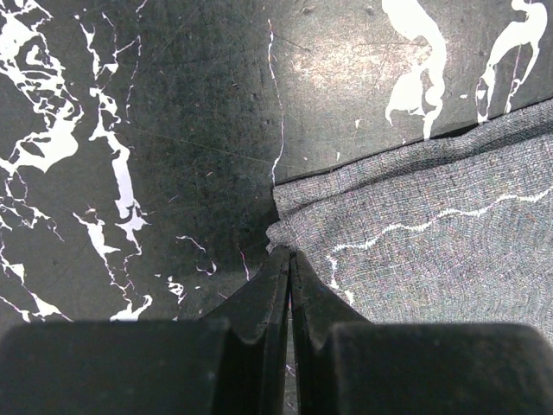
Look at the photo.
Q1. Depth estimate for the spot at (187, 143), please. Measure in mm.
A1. About 144 millimeters.

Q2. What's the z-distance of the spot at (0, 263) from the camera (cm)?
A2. About 15.6 centimeters.

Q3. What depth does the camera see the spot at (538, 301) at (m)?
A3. About 0.174 meters.

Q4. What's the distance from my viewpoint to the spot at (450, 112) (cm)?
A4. About 14.6 centimeters.

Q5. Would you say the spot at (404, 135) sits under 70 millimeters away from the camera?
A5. No.

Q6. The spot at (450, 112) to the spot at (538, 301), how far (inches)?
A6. About 4.2 inches.

